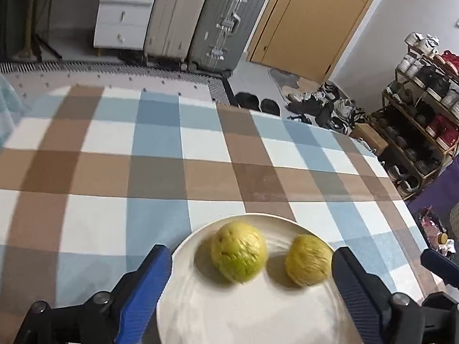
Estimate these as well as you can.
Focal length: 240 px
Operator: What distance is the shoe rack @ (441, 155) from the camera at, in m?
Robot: 1.208
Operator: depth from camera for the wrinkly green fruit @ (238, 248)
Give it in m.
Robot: 0.182
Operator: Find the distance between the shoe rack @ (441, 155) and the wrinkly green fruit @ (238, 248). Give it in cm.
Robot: 161.1
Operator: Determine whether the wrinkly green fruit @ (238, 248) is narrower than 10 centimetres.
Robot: Yes
